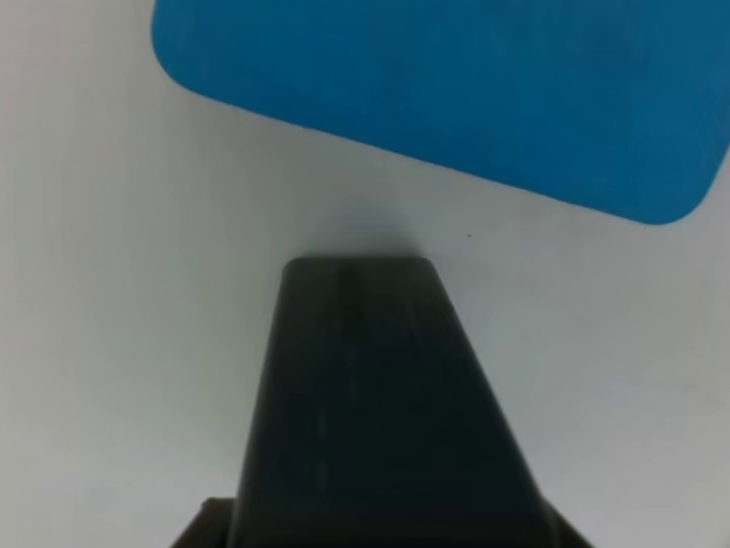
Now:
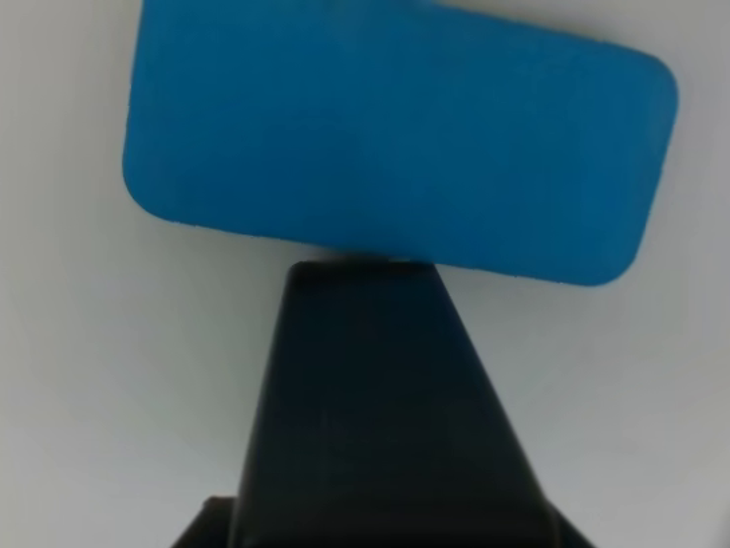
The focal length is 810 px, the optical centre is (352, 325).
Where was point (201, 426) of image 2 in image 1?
[231, 330]
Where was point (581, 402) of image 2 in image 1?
[654, 338]
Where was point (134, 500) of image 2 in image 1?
[152, 404]
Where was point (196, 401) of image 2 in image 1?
[227, 302]
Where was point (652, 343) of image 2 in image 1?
out of view
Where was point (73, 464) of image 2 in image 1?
[87, 360]
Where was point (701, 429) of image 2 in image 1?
out of view
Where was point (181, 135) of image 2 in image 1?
out of view
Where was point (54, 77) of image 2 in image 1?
out of view
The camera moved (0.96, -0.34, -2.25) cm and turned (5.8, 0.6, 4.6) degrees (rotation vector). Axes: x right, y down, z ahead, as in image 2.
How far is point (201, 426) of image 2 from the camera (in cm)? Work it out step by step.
Same point in image 1: (231, 330)
Lens distortion: small
Corrected for the turn = (231, 330) rotated by (-5.8, -0.6, -4.6) degrees = (226, 422)
Disparity in x = 226 - 201 = 25 px
Pixels from centre = 226 - 352 = -126 px
Depth = (focal length · move right - pixels from centre · move ahead) / disparity = (810 · 0.96 - (-126) · (-2.25)) / 25 = (777.6 - 283.5) / 25 = 494.1 / 25 = 19.8 cm
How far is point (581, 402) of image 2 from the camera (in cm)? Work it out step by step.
Same point in image 1: (654, 338)
Lens distortion: small
Corrected for the turn = (654, 338) rotated by (-5.8, -0.6, -4.6) degrees = (649, 396)
Disparity in x = 649 - 581 = 68 px
Pixels from centre = 649 - 352 = 297 px
Depth = (focal length · move right - pixels from centre · move ahead) / disparity = (810 · 0.96 - 297 · (-2.25)) / 68 = (777.6 - (-668.25)) / 68 = 1445.85 / 68 = 21.3 cm
